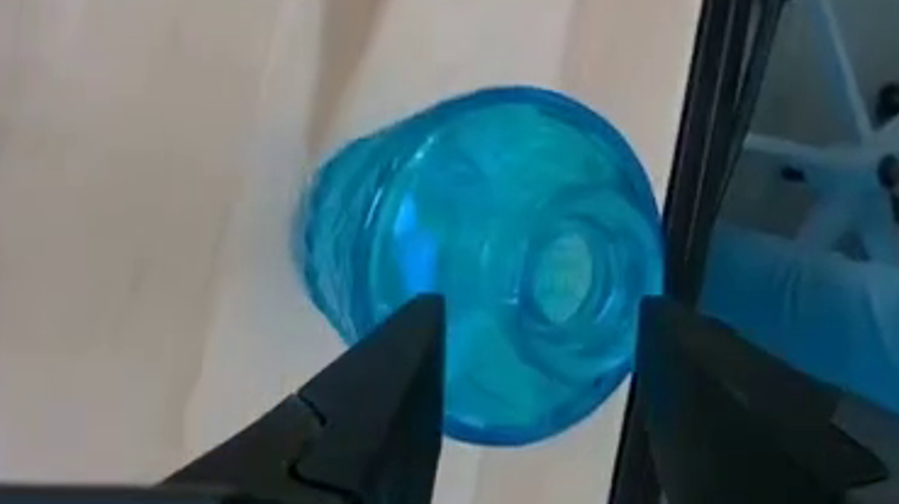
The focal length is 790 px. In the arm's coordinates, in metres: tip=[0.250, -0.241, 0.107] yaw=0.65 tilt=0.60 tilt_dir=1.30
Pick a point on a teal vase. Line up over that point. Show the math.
Teal vase: at (488, 261)
Where the gripper would land: (327, 269)
Error right in the image: about 0.009 m
Error up in the image: about 0.007 m
Image right, in the arm's axes = (cos(yaw), sin(yaw)) = (cos(0.65), sin(0.65)) = (0.796, 0.605)
Image up, in the arm's axes = (-sin(yaw), cos(yaw)) = (-0.605, 0.796)
Move = error right * image right + error up * image up = 0.009 * (0.796, 0.605) + 0.007 * (-0.605, 0.796) = (0.003, 0.011) m
New position = tip + move = (0.250, -0.241) + (0.003, 0.011) = (0.253, -0.230) m
Length of the move = sqrt(0.003^2 + 0.011^2) = 0.011 m
Lined up already (within 0.02 m)? 0.011 < 0.02, so yes
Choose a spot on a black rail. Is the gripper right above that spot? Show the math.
Black rail: at (683, 188)
Where the gripper would land: (327, 269)
Error right in the image: about 0.130 m
Error up in the image: about 0.021 m
Image right, in the arm's axes = (cos(yaw), sin(yaw)) = (cos(0.65), sin(0.65)) = (0.796, 0.605)
Image up, in the arm's axes = (-sin(yaw), cos(yaw)) = (-0.605, 0.796)
Move = error right * image right + error up * image up = 0.130 * (0.796, 0.605) + 0.021 * (-0.605, 0.796) = (0.091, 0.095) m
New position = tip + move = (0.250, -0.241) + (0.091, 0.095) = (0.341, -0.146) m
Length of the move = sqrt(0.091^2 + 0.095^2) = 0.132 m
Lined up (within 0.02 m)? 0.132 >= 0.02, so no
